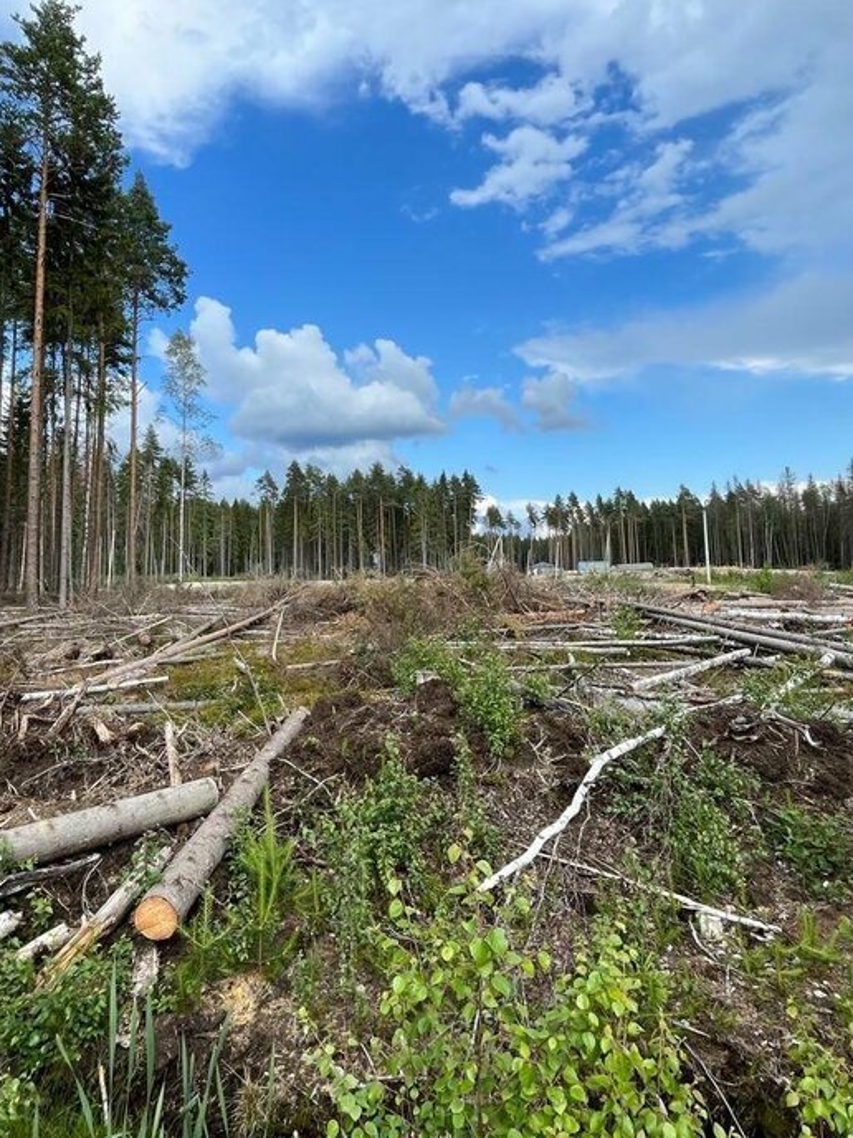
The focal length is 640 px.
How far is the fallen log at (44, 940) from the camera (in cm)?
345.3
